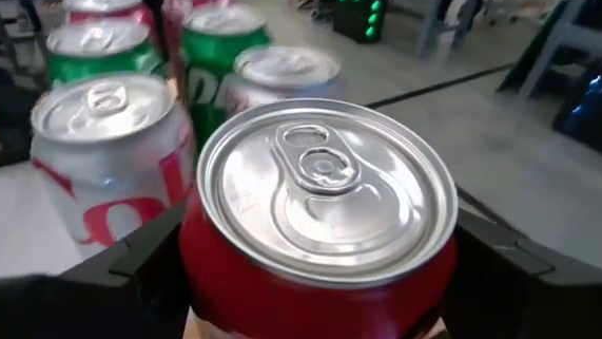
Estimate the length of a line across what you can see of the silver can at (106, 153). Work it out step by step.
Real size ≈ 6.1 cm
Opposite edges: (46, 187), (184, 111)
Size in the image = sqrt((184 - 46)^2 + (187 - 111)^2) = 158 px
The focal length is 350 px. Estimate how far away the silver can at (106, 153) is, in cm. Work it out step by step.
Depth = focal length * real size / size in the image = 350 * 6.1 / 158 = 13.5 cm
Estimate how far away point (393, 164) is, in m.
0.082
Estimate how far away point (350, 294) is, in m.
0.064
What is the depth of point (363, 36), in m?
3.180
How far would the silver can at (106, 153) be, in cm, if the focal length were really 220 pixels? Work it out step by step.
Depth = focal length * real size / size in the image = 220 * 6.1 / 158 = 8.5 cm
